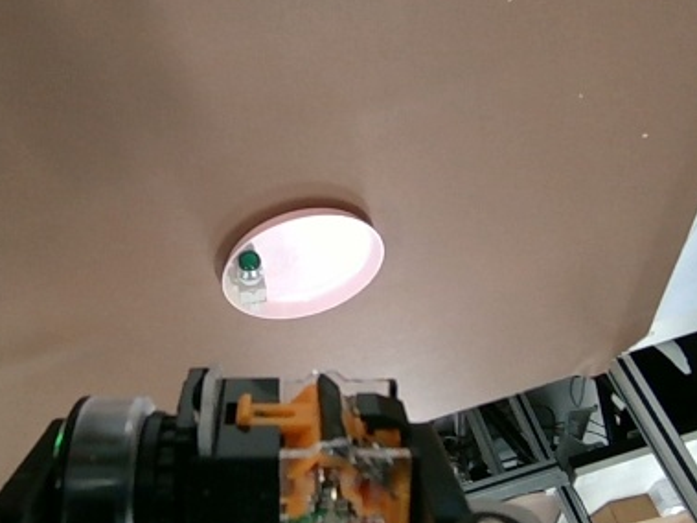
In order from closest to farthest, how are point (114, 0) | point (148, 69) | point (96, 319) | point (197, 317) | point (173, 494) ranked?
1. point (173, 494)
2. point (114, 0)
3. point (148, 69)
4. point (96, 319)
5. point (197, 317)

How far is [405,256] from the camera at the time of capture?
86.3 cm

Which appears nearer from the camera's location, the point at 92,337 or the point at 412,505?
the point at 412,505

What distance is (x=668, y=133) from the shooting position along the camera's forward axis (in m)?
0.815

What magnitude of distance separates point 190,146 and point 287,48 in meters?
0.127

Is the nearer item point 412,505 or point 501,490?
point 412,505

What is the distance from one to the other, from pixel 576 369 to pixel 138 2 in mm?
1030

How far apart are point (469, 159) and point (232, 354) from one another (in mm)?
399

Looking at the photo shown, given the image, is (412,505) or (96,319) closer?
(412,505)

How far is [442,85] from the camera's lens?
2.149 feet

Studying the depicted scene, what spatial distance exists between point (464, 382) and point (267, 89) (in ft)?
2.406

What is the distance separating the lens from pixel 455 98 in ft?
2.209

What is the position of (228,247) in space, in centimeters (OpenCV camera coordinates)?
(-12.8, -1.5, 75.1)

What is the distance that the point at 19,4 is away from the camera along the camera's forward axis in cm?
47.2

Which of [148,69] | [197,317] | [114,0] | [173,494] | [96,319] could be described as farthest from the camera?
[197,317]

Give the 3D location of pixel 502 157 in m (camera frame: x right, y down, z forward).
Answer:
(0.162, -0.111, 0.763)

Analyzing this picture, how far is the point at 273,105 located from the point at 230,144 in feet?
0.181

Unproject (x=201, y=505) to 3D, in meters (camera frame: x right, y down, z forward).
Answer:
(-0.027, 0.044, 0.131)

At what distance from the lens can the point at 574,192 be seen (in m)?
0.855

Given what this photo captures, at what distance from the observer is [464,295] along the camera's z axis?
97.5 cm

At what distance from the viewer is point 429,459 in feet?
0.463

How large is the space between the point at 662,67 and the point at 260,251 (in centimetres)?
44.8

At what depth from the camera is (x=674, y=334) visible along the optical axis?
1.296m
